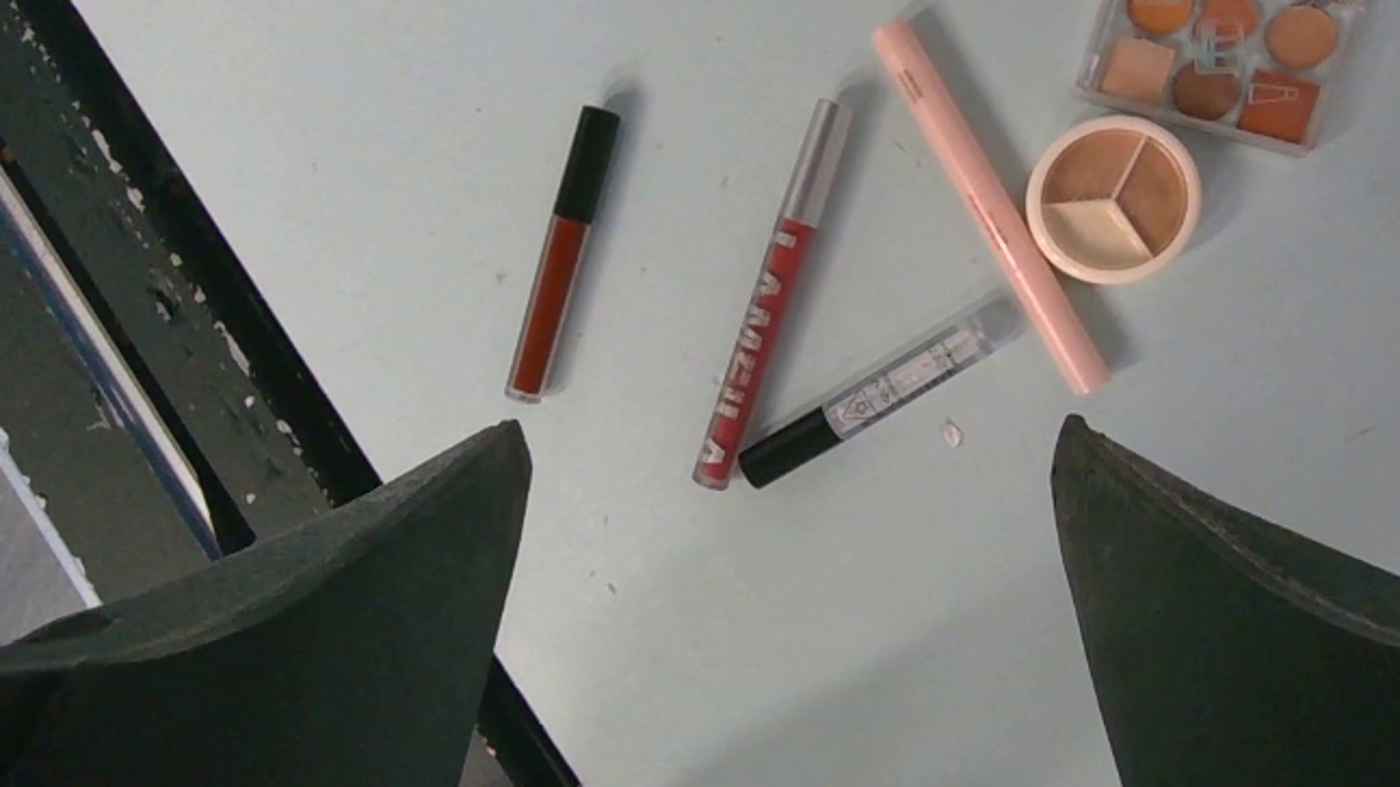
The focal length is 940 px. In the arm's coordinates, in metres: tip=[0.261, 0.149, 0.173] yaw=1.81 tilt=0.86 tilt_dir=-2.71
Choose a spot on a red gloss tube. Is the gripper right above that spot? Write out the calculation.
Red gloss tube: at (803, 204)
Where the gripper would land: (892, 369)
Offset right in the picture ~ -0.028 m
Offset up in the picture ~ 0.053 m
Picture right, in the arm's axes = (cos(yaw), sin(yaw)) = (cos(1.81), sin(1.81)) = (-0.237, 0.972)
Picture up, in the arm's axes = (-sin(yaw), cos(yaw)) = (-0.972, -0.237)
Move = offset right * picture right + offset up * picture up = -0.028 * (-0.237, 0.972) + 0.053 * (-0.972, -0.237) = (-0.045, -0.040) m
Goal = tip + move = (0.261, 0.149) + (-0.045, -0.040) = (0.216, 0.109) m
Distance to move = sqrt((-0.045)**2 + (-0.040)**2) = 0.060 m
Lined up (within 0.02 m)? 0.060 >= 0.02, so no
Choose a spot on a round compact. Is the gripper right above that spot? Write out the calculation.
Round compact: at (1115, 182)
Where the gripper would land: (892, 369)
Offset right in the picture ~ 0.066 m
Offset up in the picture ~ 0.057 m
Picture right, in the arm's axes = (cos(yaw), sin(yaw)) = (cos(1.81), sin(1.81)) = (-0.237, 0.972)
Picture up, in the arm's axes = (-sin(yaw), cos(yaw)) = (-0.972, -0.237)
Move = offset right * picture right + offset up * picture up = 0.066 * (-0.237, 0.972) + 0.057 * (-0.972, -0.237) = (-0.071, 0.051) m
Goal = tip + move = (0.261, 0.149) + (-0.071, 0.051) = (0.190, 0.200) m
Distance to move = sqrt((-0.071)**2 + 0.051**2) = 0.087 m
Lined up (within 0.02 m)? 0.087 >= 0.02, so no
